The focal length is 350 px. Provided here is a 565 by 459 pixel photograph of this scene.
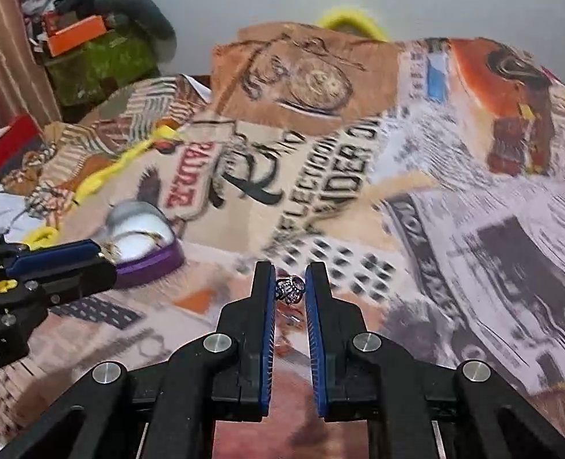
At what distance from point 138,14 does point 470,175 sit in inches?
65.41

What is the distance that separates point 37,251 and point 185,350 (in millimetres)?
142

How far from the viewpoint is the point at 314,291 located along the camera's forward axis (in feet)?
0.346

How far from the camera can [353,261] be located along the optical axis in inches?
10.57

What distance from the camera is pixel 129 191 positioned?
41.0cm

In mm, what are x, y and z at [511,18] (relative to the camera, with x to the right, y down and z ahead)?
(922, -806, 1007)

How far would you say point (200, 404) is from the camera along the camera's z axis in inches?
2.56

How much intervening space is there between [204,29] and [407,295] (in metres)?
1.710

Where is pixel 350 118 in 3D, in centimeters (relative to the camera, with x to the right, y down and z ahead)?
(12.4, -20.0, 61.7)

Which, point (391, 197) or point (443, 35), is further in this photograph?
point (443, 35)

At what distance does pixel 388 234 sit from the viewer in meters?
0.279

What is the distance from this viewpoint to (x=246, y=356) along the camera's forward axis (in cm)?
8.1

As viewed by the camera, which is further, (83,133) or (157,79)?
(157,79)

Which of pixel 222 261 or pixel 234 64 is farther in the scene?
pixel 234 64

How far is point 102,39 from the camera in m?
1.321

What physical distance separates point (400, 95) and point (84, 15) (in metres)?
1.464

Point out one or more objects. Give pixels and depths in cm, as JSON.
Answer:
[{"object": "small ornament", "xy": [289, 288], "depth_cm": 12.5}]

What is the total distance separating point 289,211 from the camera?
0.366 metres
